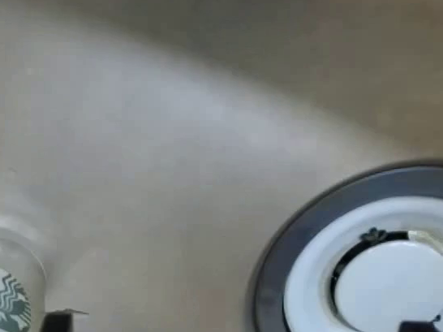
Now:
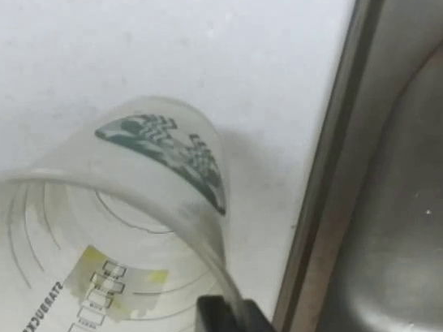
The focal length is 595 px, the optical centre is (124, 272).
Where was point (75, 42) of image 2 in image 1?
out of view
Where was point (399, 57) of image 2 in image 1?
out of view
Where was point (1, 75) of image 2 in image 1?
out of view
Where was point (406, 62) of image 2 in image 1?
out of view
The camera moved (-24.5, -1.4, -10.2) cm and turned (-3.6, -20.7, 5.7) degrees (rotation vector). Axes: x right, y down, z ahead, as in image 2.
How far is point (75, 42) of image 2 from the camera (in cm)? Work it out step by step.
In image 1: out of view, so can't triangulate
Estimated depth: about 29.6 cm
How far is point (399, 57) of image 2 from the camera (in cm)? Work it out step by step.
In image 1: out of view, so can't triangulate
Estimated depth: about 27.0 cm
